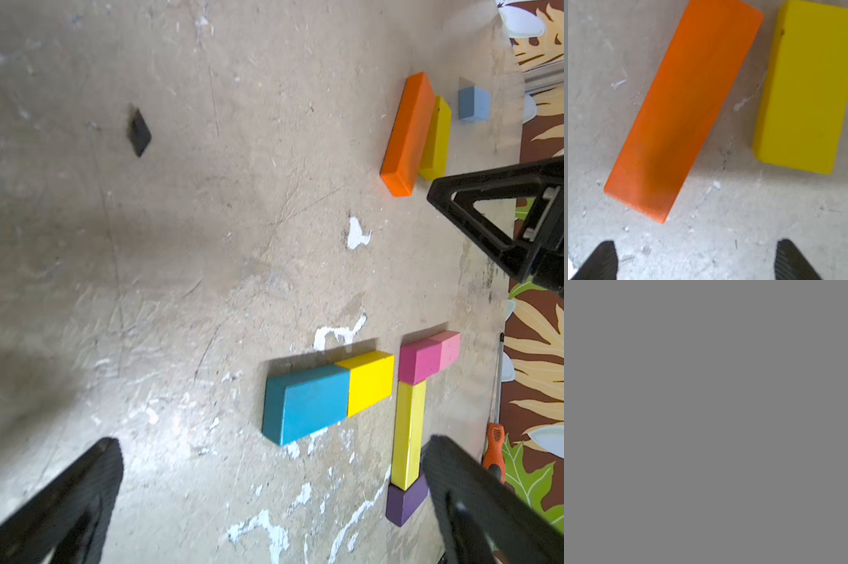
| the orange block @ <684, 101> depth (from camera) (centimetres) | 10.9 |
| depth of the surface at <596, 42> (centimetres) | 11.7 |
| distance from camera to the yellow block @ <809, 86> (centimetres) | 10.8 |
